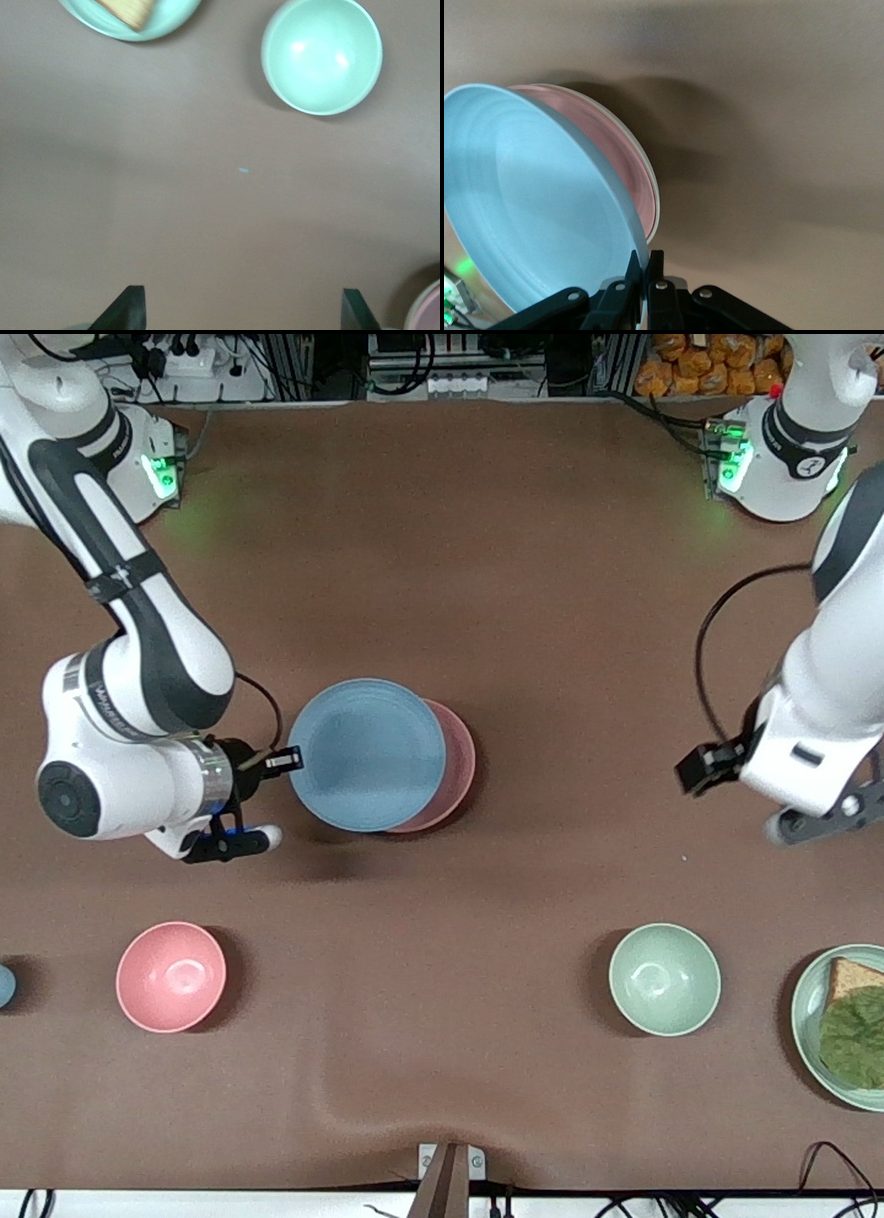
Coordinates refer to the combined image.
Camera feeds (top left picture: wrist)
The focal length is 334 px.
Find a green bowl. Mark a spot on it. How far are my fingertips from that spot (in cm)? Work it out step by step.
Where the fingertips would meet: at (243, 306), depth ~ 16.4 cm
Green bowl: at (322, 52), depth ~ 41.8 cm
Ahead = object depth - fingertip depth = 41.8 - 16.4 = 25.4 cm
Right of the fingertips ~ 8.3 cm
Down from the fingertips ~ -22.3 cm
Distance = sqrt(ahead**2 + right**2 + down**2) = sqrt(25.4**2 + 8.3**2 + (-22.3)**2) = 34.8 cm
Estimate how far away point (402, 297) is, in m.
0.49
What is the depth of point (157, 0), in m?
0.41
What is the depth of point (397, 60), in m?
0.43
